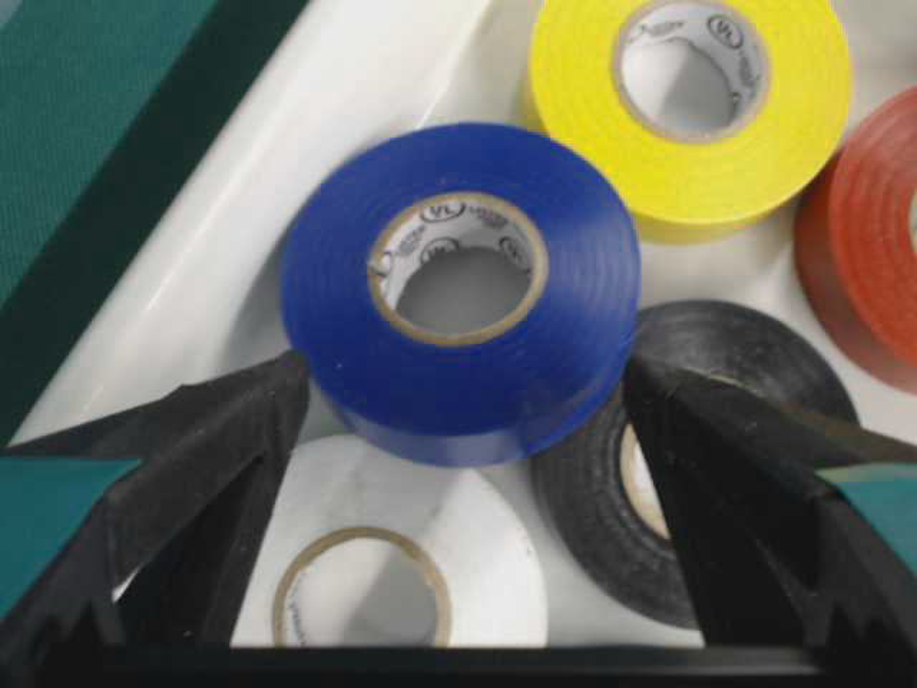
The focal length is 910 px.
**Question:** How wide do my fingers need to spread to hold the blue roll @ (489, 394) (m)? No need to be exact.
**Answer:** 0.07 m

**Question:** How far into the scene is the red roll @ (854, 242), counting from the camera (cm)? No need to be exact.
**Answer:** 20 cm

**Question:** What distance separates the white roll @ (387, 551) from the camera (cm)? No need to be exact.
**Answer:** 21 cm

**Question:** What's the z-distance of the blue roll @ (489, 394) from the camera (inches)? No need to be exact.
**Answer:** 7 in

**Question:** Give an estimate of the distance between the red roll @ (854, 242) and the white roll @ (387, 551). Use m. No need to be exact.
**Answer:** 0.13 m

